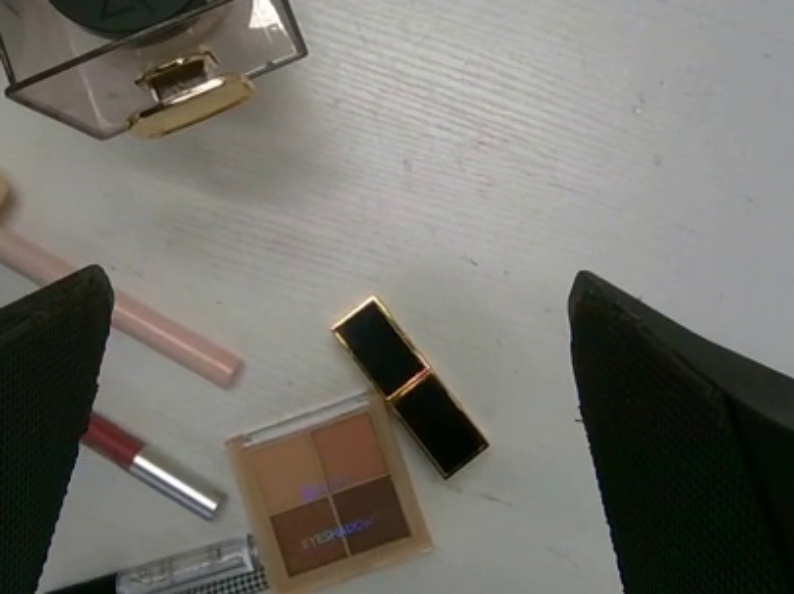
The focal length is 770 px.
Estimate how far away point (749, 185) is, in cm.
32.8
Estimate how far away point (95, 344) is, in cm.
14.2
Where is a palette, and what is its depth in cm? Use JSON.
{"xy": [322, 475], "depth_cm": 31.5}
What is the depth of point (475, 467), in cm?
31.8
